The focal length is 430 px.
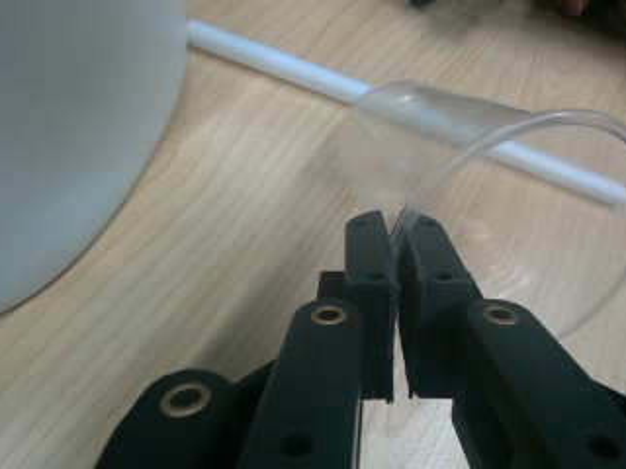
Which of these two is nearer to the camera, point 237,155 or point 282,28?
point 237,155

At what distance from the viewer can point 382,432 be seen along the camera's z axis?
0.457ft

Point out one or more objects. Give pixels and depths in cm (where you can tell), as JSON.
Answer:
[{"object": "clear plastic cup", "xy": [513, 206]}, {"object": "wooden table", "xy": [229, 196], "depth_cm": 17.8}, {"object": "white tube", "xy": [327, 81], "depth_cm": 20.7}, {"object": "bin", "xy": [34, 147], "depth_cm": 12.1}]

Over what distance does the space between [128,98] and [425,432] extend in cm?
15.4

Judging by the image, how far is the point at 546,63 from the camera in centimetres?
24.8

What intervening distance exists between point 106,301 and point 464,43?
233 mm

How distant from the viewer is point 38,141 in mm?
121

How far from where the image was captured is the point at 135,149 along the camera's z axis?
0.17 m

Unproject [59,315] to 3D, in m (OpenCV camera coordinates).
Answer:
(-0.084, 0.027, 0.148)

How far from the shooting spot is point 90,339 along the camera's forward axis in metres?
0.15

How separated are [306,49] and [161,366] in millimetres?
171

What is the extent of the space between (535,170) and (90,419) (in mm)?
194

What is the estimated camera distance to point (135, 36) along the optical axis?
0.15 m

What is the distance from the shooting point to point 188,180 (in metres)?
0.18

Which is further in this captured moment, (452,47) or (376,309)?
(452,47)

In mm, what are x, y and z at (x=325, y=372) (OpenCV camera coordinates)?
(2, 20, 60)

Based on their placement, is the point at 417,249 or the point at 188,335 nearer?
the point at 417,249

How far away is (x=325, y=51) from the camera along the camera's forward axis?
22.8cm
